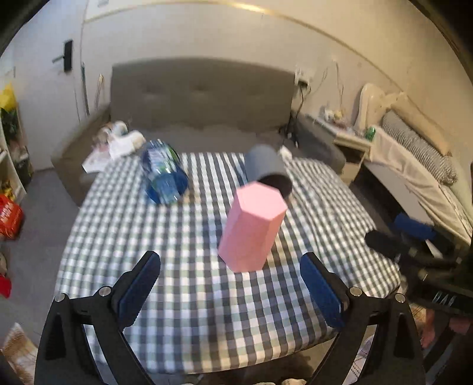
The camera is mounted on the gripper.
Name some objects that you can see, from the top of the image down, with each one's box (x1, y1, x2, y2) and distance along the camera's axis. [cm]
- gray sofa: [51, 58, 294, 206], 95.2 cm
- white nightstand: [315, 117, 371, 186], 121.0 cm
- green can: [365, 126, 376, 142], 104.2 cm
- blue plastic bottle: [142, 140, 188, 204], 26.0 cm
- dark gray cylinder: [245, 145, 292, 199], 28.6 cm
- pink hexagonal prism: [218, 182, 287, 272], 16.2 cm

